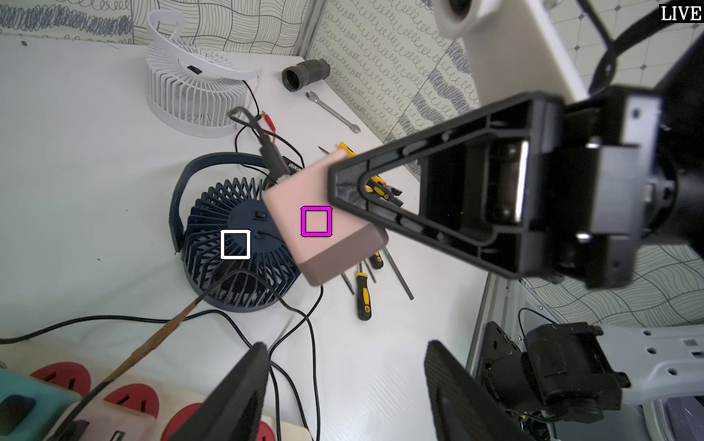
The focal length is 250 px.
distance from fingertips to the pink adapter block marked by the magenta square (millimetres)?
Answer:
About 51 mm.
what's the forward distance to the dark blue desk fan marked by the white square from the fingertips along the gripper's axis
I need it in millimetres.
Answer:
About 136 mm.
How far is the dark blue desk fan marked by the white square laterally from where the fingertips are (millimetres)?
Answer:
Left: 106 mm.
